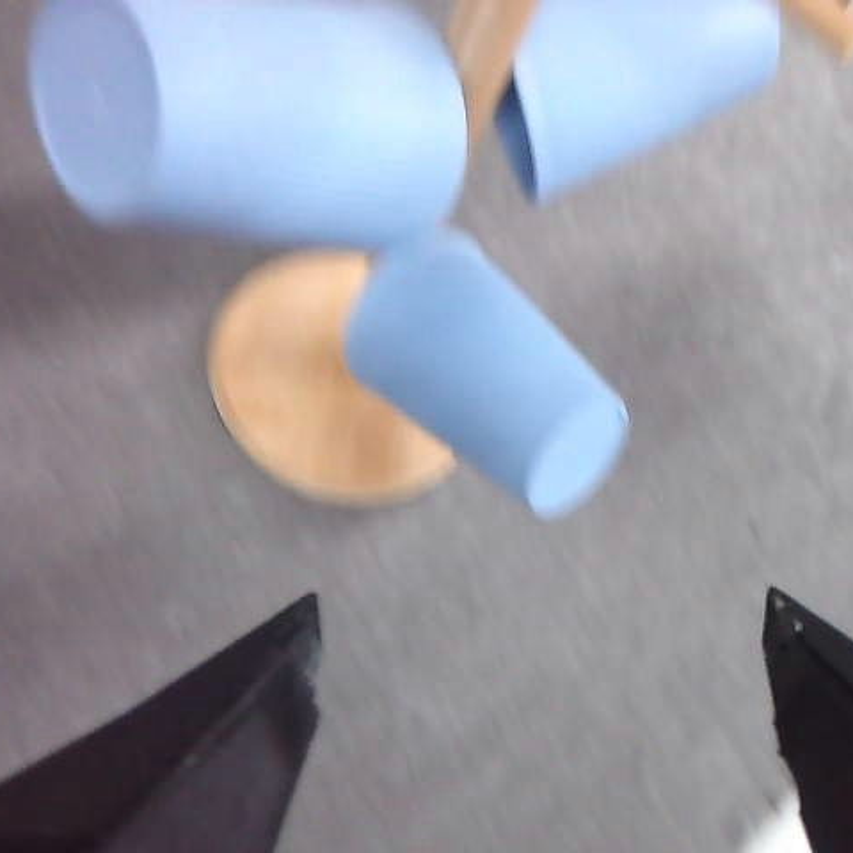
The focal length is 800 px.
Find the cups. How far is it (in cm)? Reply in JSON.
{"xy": [484, 375], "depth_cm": 31.3}
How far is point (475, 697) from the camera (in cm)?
42.5
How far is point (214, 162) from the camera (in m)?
0.216
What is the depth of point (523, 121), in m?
0.315
